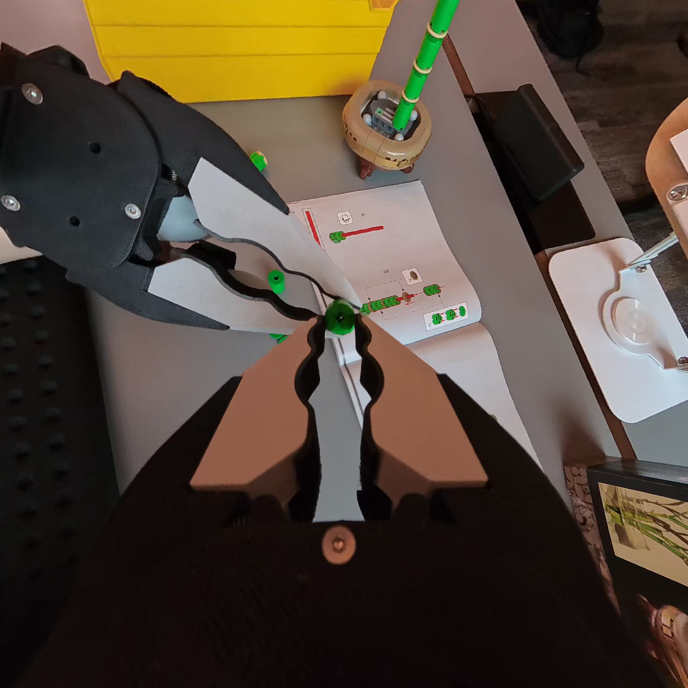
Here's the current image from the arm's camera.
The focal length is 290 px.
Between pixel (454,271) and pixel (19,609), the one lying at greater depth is pixel (454,271).
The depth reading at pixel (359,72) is 350 mm.
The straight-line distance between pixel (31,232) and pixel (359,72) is 394 mm.
